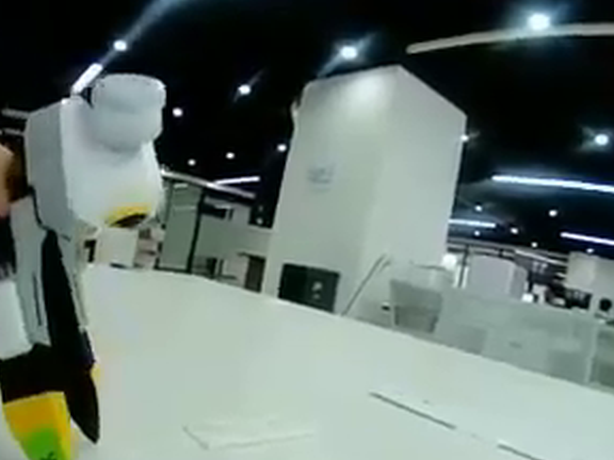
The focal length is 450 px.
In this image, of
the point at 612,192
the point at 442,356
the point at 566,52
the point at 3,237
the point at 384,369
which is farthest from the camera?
the point at 612,192

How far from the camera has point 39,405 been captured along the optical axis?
0.540 feet

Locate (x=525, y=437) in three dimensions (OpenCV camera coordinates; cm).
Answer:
(23.8, 21.9, 41.0)

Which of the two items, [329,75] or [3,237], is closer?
[3,237]

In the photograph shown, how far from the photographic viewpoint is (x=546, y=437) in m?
0.42

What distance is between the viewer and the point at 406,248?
128.73 inches

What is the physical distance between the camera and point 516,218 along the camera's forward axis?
16.305 ft

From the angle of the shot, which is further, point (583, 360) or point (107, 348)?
point (583, 360)

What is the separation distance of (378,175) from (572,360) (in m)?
2.19

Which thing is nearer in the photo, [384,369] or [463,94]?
[384,369]

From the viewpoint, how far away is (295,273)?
299.1 centimetres

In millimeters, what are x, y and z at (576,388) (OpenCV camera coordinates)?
(561, 309, 770)

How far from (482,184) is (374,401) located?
4863mm

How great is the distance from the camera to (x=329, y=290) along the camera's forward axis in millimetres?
2916

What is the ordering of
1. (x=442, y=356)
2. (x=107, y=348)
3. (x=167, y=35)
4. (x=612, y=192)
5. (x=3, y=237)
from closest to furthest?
(x=3, y=237), (x=107, y=348), (x=442, y=356), (x=167, y=35), (x=612, y=192)

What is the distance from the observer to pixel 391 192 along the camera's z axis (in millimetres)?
3139

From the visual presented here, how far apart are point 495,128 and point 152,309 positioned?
4026mm

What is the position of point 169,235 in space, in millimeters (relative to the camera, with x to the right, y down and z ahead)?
(-1717, 22, 5480)

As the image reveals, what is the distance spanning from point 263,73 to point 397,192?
1790 millimetres

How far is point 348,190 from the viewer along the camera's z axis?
319.5 centimetres

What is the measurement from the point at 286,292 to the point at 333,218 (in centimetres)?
64.6

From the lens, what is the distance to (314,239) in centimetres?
332.5

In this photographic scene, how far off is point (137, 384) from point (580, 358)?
3.447 ft
